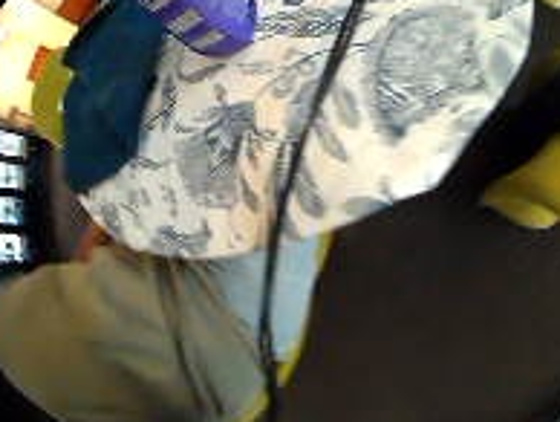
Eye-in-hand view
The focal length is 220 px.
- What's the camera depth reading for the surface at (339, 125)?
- about 13.2 centimeters
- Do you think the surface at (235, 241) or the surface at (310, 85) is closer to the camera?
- the surface at (310, 85)
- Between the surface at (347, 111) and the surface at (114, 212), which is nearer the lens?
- the surface at (347, 111)
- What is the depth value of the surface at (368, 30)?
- about 11.7 centimeters
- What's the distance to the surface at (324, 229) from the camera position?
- about 14.3 centimeters
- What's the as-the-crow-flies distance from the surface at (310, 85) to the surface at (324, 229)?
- about 9.9 centimeters
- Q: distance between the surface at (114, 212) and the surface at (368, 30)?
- about 30.8 centimeters
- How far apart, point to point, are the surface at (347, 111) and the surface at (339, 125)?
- about 1.1 centimeters
